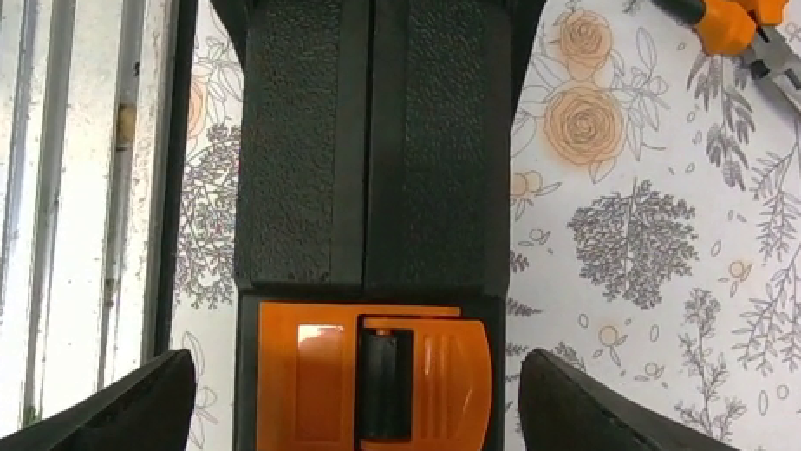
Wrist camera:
1. Estimate the distance from the camera to the flipped-out orange latch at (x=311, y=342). Use m. Just the number.
0.155
2. Estimate the distance from the camera to the orange-handled pliers. Use m. Just the number.
0.306
3. how much to nudge the hand left or right for the orange-handled pliers
Use m.
0.172 to the right
